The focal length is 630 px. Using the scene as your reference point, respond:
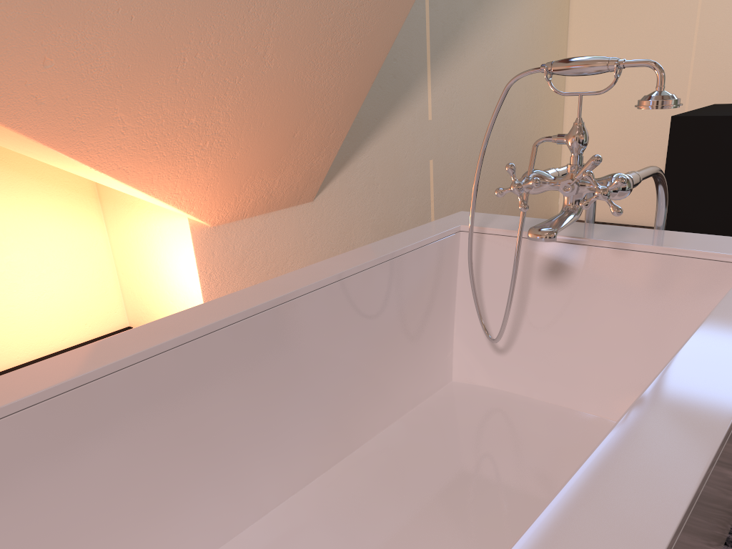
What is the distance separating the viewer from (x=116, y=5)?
1.29 metres

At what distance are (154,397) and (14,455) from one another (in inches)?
7.8

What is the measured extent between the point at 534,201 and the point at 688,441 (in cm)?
366

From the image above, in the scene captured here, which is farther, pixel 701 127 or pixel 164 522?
pixel 701 127

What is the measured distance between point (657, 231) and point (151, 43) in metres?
1.19

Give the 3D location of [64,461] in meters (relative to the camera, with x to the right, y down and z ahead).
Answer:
(-0.40, 0.22, 0.84)

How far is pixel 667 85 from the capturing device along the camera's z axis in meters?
3.77

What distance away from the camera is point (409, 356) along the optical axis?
144cm

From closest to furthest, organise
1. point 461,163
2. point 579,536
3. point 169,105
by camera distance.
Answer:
1. point 579,536
2. point 169,105
3. point 461,163

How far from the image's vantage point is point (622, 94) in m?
3.94

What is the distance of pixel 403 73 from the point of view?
283cm

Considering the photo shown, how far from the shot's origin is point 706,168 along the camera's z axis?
9.09 feet

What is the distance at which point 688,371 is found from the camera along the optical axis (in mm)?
753

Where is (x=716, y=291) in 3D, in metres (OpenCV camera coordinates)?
(0.67, -0.02, 1.21)

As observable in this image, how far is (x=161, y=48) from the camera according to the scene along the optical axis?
4.76ft

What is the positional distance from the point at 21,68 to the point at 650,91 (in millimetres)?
3622

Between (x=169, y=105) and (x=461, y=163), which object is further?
(x=461, y=163)

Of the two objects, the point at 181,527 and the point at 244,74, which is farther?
the point at 244,74

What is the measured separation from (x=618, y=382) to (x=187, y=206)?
53.0 inches

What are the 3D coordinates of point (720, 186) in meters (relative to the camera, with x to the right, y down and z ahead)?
(1.55, -0.49, 2.76)

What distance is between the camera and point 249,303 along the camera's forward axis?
3.52 ft

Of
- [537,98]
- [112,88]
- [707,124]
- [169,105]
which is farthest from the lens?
[537,98]

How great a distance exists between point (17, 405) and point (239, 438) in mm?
384
